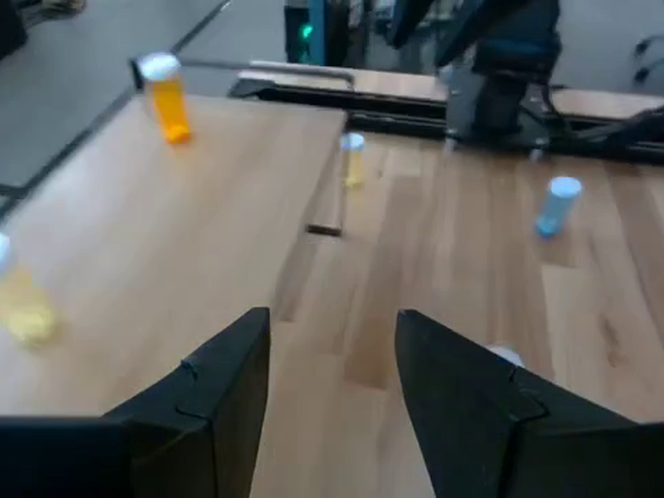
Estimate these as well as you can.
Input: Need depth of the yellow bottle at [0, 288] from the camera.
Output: I'd estimate 0.19 meters.
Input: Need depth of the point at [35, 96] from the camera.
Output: I'd estimate 2.34 meters.
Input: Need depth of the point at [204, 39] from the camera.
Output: I'd estimate 2.81 meters.
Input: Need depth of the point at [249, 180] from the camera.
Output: I'd estimate 0.32 meters.
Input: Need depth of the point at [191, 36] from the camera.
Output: I'd estimate 2.85 meters.
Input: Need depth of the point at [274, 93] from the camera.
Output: I'd estimate 0.67 meters.
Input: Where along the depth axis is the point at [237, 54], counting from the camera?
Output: It's 2.64 meters away.
